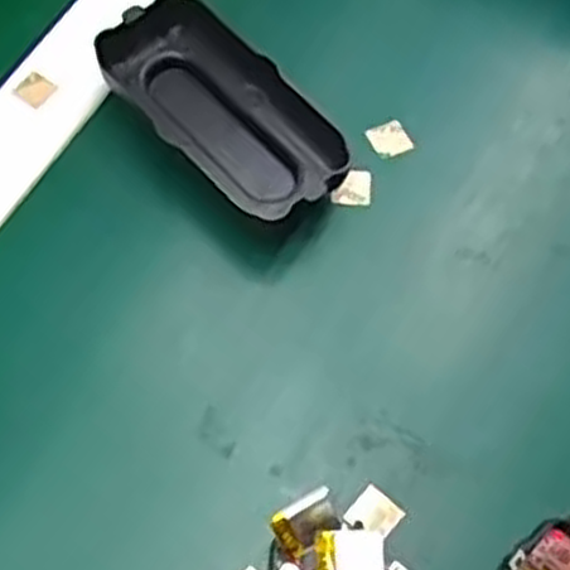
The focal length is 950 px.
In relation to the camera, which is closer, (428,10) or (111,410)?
(111,410)

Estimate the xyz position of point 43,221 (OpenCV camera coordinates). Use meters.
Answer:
(-0.096, -0.025, 0.374)

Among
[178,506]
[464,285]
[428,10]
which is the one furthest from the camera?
[428,10]

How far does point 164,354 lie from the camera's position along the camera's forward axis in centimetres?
35.0

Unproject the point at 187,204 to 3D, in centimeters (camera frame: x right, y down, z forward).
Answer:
(-3.9, -3.2, 38.0)

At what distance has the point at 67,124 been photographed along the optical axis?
387 millimetres

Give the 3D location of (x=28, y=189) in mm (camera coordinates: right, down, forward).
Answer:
(-103, -38, 377)

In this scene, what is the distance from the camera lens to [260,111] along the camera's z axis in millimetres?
391

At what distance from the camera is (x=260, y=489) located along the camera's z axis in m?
0.327

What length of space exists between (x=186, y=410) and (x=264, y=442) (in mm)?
31

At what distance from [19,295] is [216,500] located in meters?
0.111

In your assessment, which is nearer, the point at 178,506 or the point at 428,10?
the point at 178,506

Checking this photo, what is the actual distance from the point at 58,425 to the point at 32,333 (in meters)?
0.039

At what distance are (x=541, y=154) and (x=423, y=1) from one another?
0.306ft

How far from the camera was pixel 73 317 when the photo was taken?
357 mm

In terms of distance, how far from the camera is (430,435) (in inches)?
13.39

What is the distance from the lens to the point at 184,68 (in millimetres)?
401

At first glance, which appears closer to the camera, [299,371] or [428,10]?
[299,371]

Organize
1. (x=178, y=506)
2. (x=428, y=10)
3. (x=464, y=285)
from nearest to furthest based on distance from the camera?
(x=178, y=506) < (x=464, y=285) < (x=428, y=10)

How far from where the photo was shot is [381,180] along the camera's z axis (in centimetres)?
38.7

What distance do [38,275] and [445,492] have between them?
0.172 m

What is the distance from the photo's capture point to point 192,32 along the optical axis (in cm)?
39.9

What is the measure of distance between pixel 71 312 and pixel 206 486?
86 millimetres
